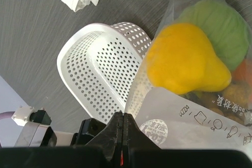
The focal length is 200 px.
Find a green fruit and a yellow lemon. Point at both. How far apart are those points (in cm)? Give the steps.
Green fruit: at (219, 24), depth: about 22.8 cm
Yellow lemon: at (185, 60), depth: about 19.9 cm
Offset in the image plane: about 6.7 cm
Depth offset = 22.8 - 19.9 = 2.9 cm
Distance = sqrt(offset in the image plane^2 + depth offset^2) = sqrt(6.7^2 + 2.9^2) = 7.3 cm
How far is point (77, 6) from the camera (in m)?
0.358
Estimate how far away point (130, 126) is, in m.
0.107
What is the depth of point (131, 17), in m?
0.369
